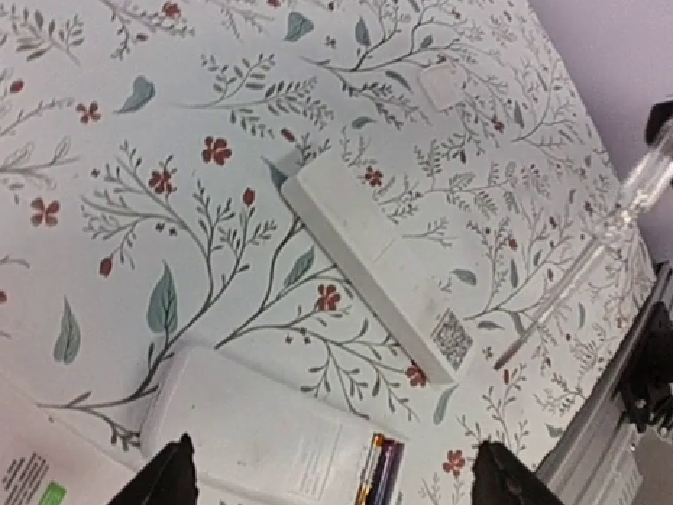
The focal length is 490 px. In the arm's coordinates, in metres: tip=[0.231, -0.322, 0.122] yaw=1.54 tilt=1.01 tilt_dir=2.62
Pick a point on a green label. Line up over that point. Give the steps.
Green label: pixel (55, 492)
Where the gripper would land: (171, 436)
Offset right in the picture ≈ -0.045 m
Offset up in the picture ≈ -0.025 m
Picture right, in the arm's axes = (cos(yaw), sin(yaw)) = (cos(1.54), sin(1.54)) = (0.031, 1.000)
Picture up, in the arm's axes = (-sin(yaw), cos(yaw)) = (-1.000, 0.031)
Move = offset right · picture right + offset up · picture up = -0.045 · (0.031, 1.000) + (-0.025) · (-1.000, 0.031) = (0.024, -0.046) m
Target = tip + move = (0.231, -0.322) + (0.024, -0.046) = (0.255, -0.368) m
Length of the move = √(0.024² + (-0.046)²) = 0.052 m
Lined up already (within 0.02 m)? 0.052 ≥ 0.02, so no
